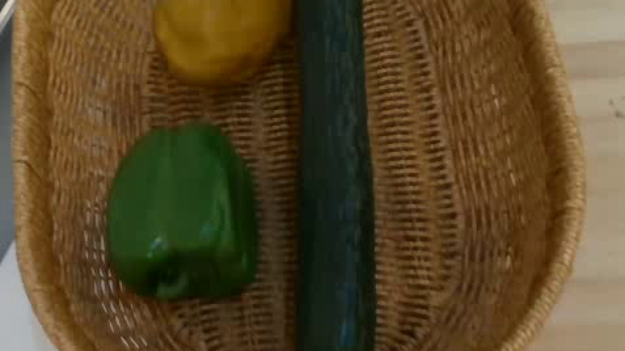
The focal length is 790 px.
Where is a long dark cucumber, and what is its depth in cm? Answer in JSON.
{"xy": [333, 204], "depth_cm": 38.5}
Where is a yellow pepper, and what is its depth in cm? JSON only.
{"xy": [222, 22], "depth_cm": 41.2}
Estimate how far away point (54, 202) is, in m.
0.40
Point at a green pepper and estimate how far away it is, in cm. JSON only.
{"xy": [182, 212], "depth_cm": 37.8}
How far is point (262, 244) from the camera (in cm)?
43.2
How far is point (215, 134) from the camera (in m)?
0.40
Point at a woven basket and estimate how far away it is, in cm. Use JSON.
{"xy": [514, 204], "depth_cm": 40.7}
